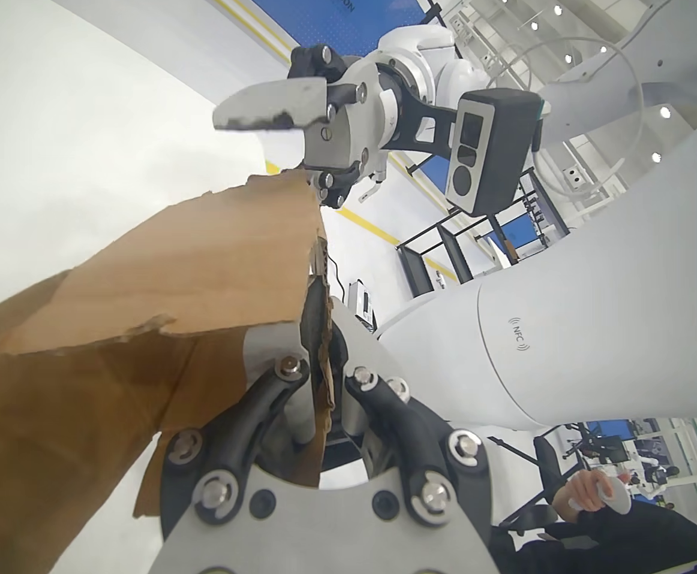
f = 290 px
From the camera, how far is pixel x=131, y=561? Roughly is fine.
Approx. 164 mm.
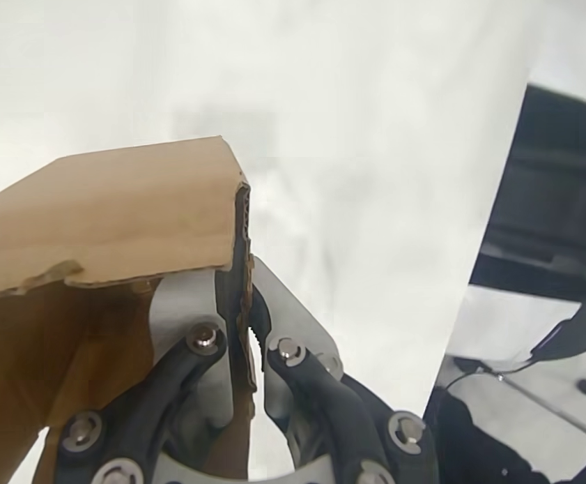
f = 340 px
From the camera, how far is pixel x=420, y=142? Roughly is fine.
Approx. 253 mm.
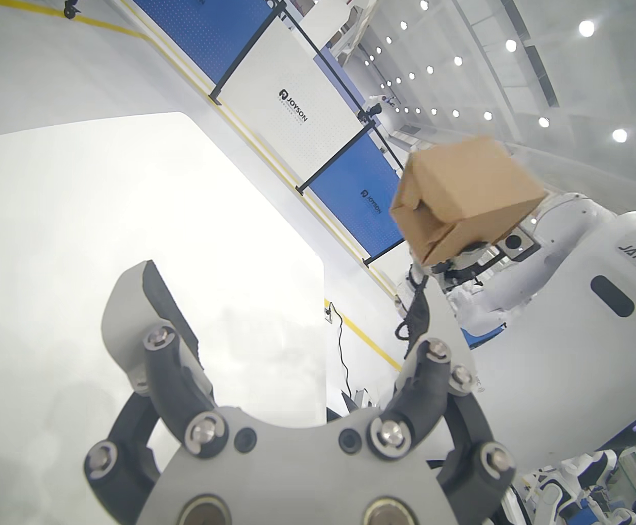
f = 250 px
From the camera, how far is pixel x=442, y=89? Roughly is fine.
Approx. 5775 mm.
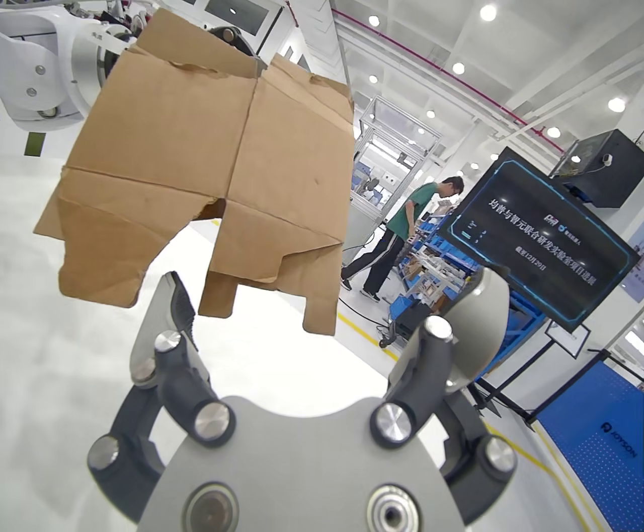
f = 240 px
From the camera, how far is pixel x=450, y=94? Roughly is fine.
Approx. 4428 mm.
